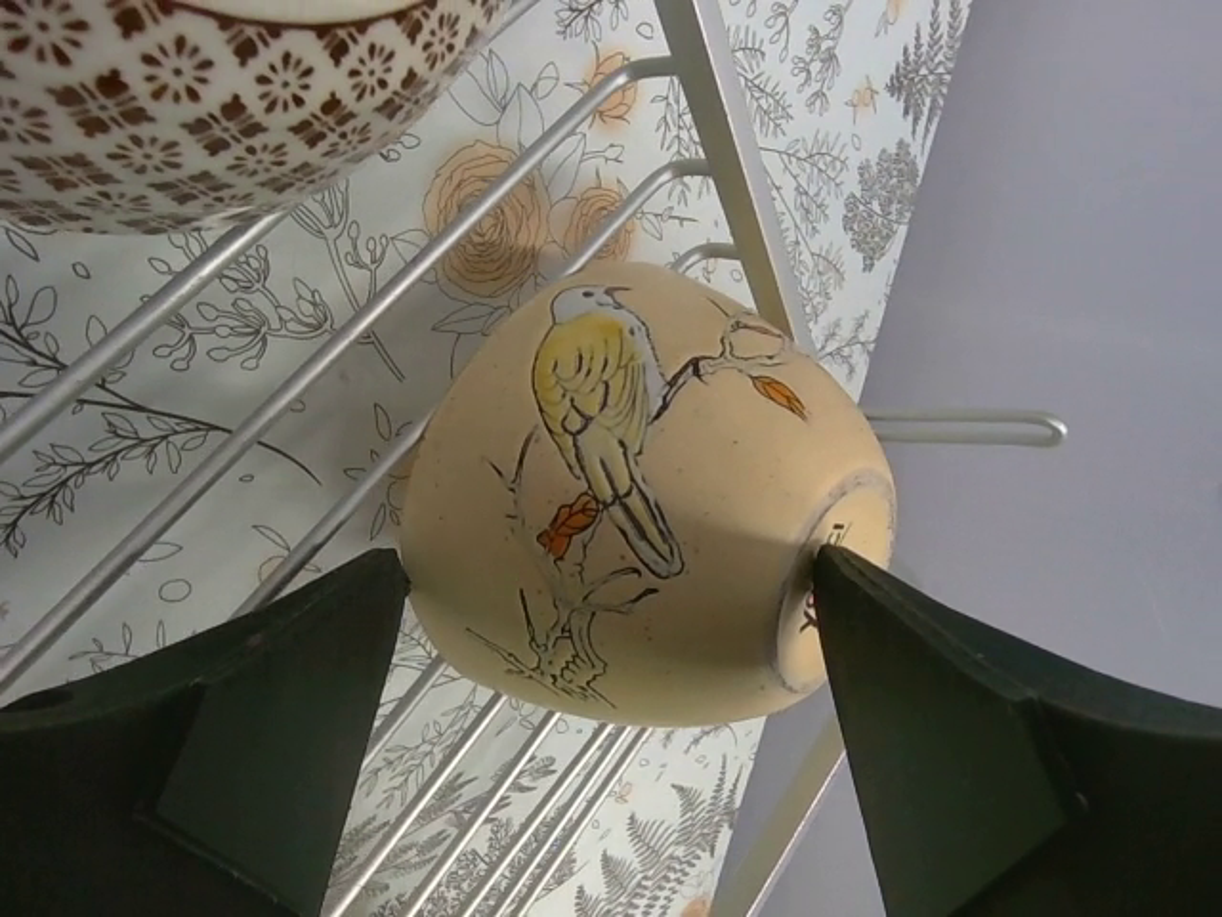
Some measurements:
How far off is the white-brown patterned bowl near (159, 115) from whoever took this picture (centimetres)? A rough figure will do. Don't use digits. -> seven centimetres
What does the beige bowl near (634, 472) measure across (centimetres)? A rough figure will do. Don't use digits. -> eight centimetres
Straight-line distance, the white-brown patterned bowl near (159, 115) to the beige bowl near (634, 472) (centimetres)? A rough figure will do. Don't use digits. -> nine centimetres
Tell me the distance from the viewpoint to the beige bowl near (634, 472). [centimetres] A rough figure will do. Don't use digits. -> thirteen centimetres
